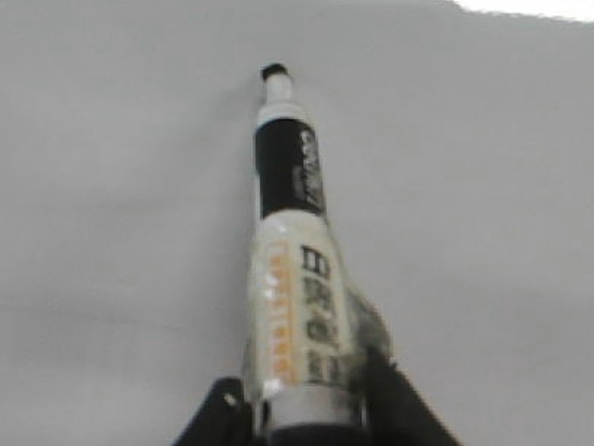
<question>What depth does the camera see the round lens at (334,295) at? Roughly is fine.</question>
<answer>Not in this picture.</answer>
<question>Locate a marker with one point.</question>
<answer>(295,266)</answer>
<question>distance camera the surface at (57,51)
Roughly is fine.</question>
<answer>About 19 cm.</answer>
<question>Give me the direct distance from the surface at (9,361) to the surface at (417,137). Roughly is fine.</question>
<answer>About 13 cm.</answer>
